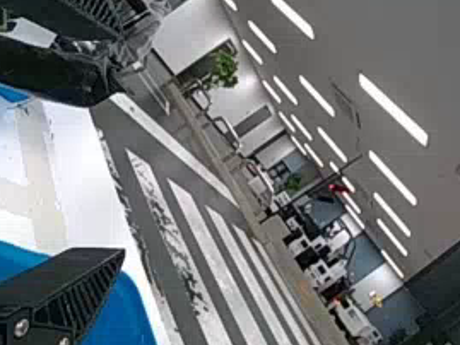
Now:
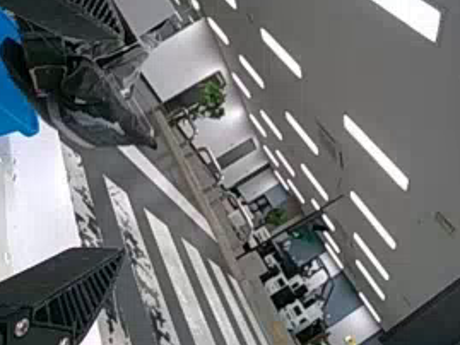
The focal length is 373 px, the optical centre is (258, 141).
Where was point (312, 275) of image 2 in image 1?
[334, 236]
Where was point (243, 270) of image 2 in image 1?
[267, 234]
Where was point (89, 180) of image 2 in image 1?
[112, 153]
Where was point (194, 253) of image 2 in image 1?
[218, 219]
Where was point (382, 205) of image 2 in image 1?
[401, 163]
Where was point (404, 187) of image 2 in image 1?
[424, 143]
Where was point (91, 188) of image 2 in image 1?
[115, 161]
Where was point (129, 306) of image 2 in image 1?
[161, 269]
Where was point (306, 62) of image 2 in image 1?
[318, 23]
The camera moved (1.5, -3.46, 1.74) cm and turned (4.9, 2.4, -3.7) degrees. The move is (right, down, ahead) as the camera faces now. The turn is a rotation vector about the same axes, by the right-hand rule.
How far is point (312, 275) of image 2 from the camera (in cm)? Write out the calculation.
In image 1: (334, 236)
Lens distortion: small
Without the rotation = (334, 236) rotated by (-4.9, -2.4, 3.7) degrees = (312, 274)
Disparity in y = 274 − 275 = -1 px, too small to triangulate
Depth ≈ 885.3 cm
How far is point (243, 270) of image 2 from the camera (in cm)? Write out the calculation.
In image 1: (267, 234)
Lens distortion: small
Without the rotation = (267, 234) rotated by (-4.9, -2.4, 3.7) degrees = (244, 269)
Disparity in x = 244 − 243 = 1 px, too small to triangulate
Depth ≈ 704.1 cm
